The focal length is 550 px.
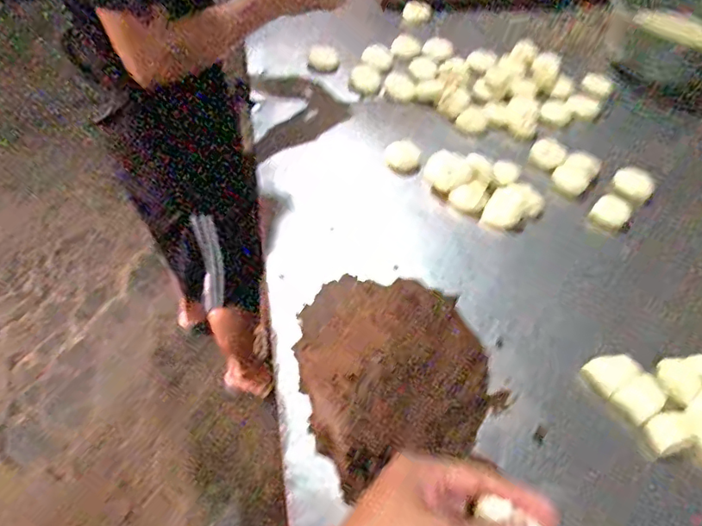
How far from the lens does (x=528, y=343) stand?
0.726 metres

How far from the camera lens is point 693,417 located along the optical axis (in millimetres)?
666

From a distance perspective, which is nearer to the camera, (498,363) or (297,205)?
(498,363)

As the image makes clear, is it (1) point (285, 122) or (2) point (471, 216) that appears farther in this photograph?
(1) point (285, 122)

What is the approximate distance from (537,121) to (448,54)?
9.20 inches

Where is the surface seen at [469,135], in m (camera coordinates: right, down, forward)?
(0.210, -0.225, 0.973)

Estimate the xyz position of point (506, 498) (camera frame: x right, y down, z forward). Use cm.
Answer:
(9.2, 14.0, 32.6)

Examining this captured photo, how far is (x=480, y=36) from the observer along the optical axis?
127.3 cm

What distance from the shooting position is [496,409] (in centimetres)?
66.0

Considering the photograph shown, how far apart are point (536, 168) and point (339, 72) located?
1.391 ft

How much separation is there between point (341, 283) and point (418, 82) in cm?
50.5

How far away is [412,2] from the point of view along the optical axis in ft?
4.129

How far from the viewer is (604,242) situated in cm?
85.6

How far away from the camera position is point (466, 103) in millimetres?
1015

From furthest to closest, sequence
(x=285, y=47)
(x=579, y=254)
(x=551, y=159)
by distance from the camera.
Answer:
(x=285, y=47)
(x=551, y=159)
(x=579, y=254)

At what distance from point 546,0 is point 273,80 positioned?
0.654 meters

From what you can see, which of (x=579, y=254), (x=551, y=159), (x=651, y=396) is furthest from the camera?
(x=551, y=159)

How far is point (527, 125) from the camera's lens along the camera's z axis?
3.315 ft

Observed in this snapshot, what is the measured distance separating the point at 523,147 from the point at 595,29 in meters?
0.484

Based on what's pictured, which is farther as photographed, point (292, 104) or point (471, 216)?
point (292, 104)

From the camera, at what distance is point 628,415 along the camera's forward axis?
665 millimetres

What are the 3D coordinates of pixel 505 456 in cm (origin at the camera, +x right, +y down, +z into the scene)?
(17.7, 22.1, 62.8)

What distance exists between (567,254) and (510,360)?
0.238m
